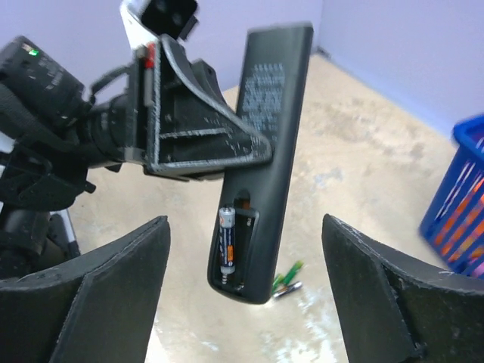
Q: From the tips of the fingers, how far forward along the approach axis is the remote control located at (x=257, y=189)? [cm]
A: Around 4 cm.
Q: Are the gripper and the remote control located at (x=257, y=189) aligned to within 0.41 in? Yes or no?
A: No.
